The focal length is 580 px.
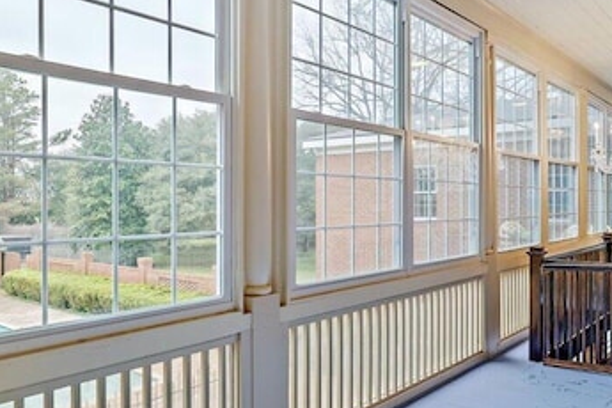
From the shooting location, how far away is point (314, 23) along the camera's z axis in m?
3.26

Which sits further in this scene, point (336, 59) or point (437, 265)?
point (437, 265)

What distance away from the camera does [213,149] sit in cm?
270

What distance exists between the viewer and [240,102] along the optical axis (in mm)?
2743

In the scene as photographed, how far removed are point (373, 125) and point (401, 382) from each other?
1.69 meters

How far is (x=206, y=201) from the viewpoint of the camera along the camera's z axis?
2.67 m

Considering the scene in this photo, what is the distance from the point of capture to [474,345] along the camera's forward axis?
15.3ft

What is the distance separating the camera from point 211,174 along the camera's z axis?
270 cm

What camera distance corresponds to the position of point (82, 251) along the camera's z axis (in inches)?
87.2

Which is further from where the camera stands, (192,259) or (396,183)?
(396,183)

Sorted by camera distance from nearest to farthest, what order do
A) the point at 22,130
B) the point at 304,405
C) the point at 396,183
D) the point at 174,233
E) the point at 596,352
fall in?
the point at 22,130, the point at 174,233, the point at 304,405, the point at 396,183, the point at 596,352

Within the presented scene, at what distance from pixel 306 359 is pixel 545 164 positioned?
397 cm

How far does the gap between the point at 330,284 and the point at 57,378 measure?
1.54 metres

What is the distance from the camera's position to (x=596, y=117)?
7.93 metres

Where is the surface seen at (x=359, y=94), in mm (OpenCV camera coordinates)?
(329, -663, 3536)

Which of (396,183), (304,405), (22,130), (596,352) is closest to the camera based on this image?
(22,130)

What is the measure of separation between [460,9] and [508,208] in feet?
6.28

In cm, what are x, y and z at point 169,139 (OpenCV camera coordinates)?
(-58, -28, 253)

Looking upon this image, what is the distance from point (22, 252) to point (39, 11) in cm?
85

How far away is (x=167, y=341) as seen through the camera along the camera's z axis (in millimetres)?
2427

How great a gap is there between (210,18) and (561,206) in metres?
5.20

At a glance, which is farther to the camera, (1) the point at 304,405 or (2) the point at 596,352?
(2) the point at 596,352

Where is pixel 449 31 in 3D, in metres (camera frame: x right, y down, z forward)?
(1.10, -1.32, 4.40)
